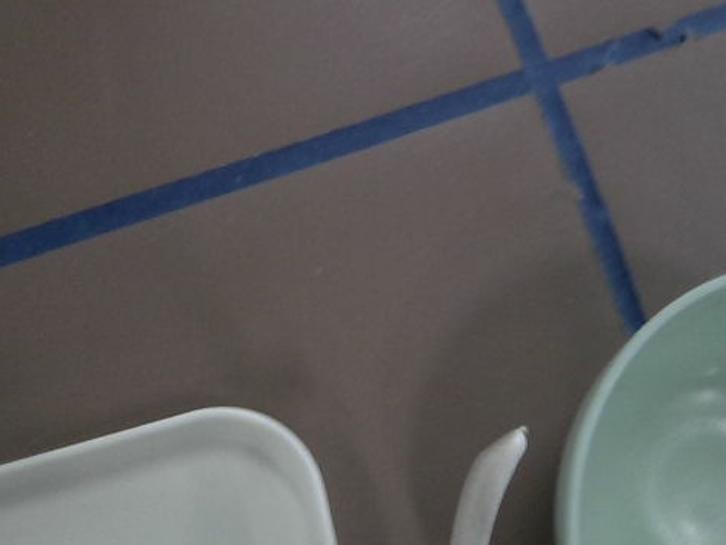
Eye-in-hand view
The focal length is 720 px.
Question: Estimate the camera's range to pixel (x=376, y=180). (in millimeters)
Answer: 251 millimeters

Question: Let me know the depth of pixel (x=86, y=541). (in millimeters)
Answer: 223 millimeters

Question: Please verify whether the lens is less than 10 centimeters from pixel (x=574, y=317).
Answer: no

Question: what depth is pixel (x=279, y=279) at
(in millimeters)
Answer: 243 millimeters

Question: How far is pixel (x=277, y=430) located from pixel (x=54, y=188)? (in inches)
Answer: 4.4 inches

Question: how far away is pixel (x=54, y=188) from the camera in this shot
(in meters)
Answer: 0.246 meters

